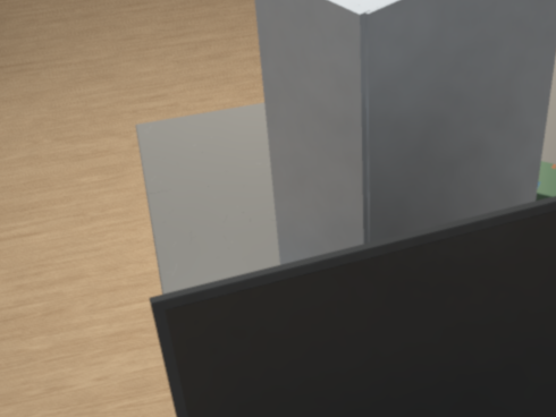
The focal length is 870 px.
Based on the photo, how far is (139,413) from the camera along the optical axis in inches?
76.12

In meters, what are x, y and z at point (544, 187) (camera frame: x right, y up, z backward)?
(0.392, 0.031, -1.275)

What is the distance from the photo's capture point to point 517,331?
767mm

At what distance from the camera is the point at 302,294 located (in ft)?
2.180

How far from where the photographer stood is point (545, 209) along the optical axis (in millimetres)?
686

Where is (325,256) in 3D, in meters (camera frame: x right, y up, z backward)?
(0.035, -0.036, -0.654)

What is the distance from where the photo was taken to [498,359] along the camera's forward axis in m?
0.784

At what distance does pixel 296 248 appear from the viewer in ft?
3.455

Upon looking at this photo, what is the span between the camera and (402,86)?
839 millimetres

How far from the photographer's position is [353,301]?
68.5 cm
